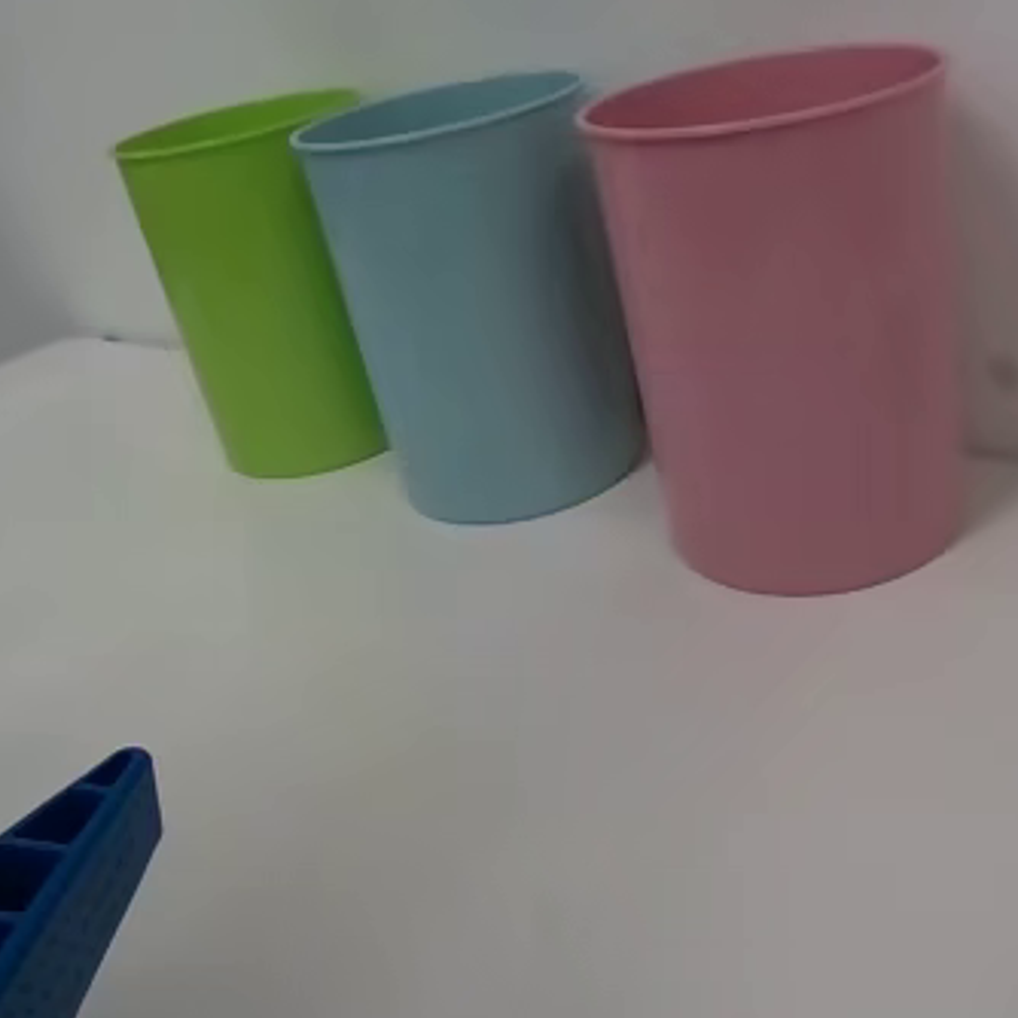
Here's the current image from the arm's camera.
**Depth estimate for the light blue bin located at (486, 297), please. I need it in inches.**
~25 inches

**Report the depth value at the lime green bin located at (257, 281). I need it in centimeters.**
~74 centimeters

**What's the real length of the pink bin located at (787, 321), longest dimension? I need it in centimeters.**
~27 centimeters

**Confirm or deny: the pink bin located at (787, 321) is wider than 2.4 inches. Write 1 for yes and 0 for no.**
1

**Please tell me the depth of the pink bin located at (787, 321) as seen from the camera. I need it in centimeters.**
~50 centimeters

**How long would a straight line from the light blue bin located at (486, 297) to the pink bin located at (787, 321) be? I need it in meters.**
~0.18 meters

